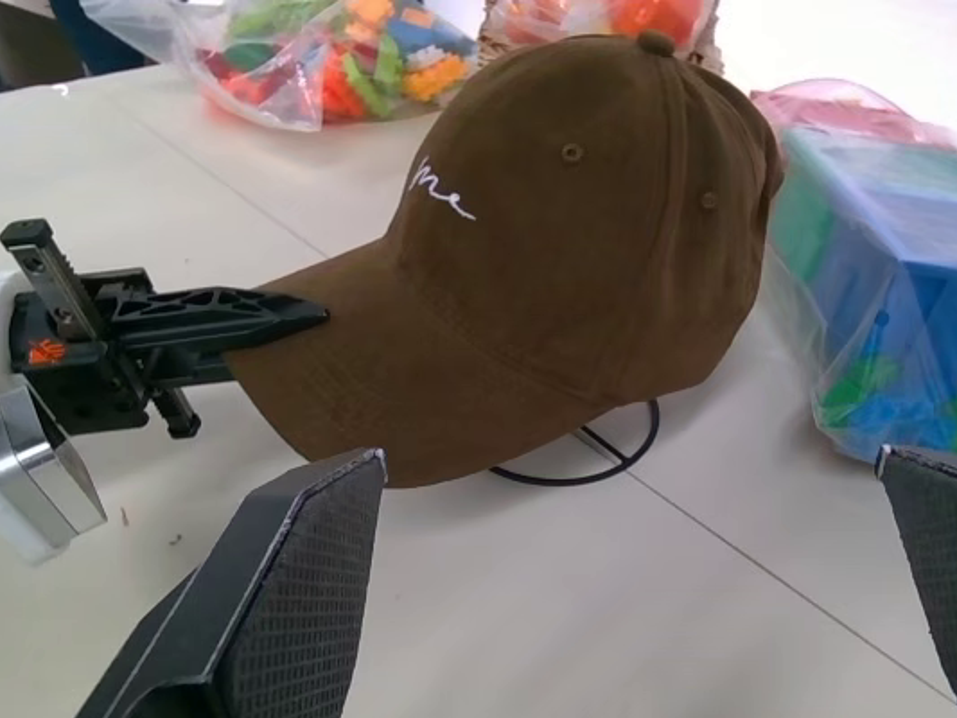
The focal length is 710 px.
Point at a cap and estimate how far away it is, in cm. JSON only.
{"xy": [561, 273], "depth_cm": 27.0}
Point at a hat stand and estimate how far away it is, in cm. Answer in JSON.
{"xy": [632, 458], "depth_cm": 38.0}
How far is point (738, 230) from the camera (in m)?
0.30
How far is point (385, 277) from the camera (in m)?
0.28
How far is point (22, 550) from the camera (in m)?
0.21
